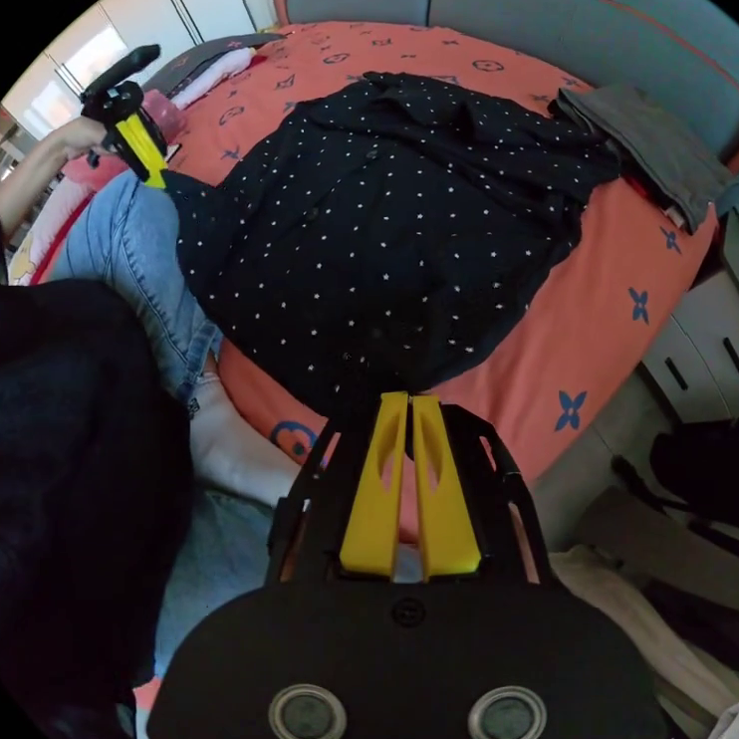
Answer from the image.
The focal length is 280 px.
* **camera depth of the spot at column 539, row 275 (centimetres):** 26.3
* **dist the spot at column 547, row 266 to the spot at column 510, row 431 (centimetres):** 18.9
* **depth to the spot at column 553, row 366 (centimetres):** 25.1
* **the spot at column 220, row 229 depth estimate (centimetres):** 34.6
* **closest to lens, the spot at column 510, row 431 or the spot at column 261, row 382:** spot at column 510, row 431
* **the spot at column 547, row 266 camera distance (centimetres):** 26.3
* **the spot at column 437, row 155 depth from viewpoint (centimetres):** 31.4
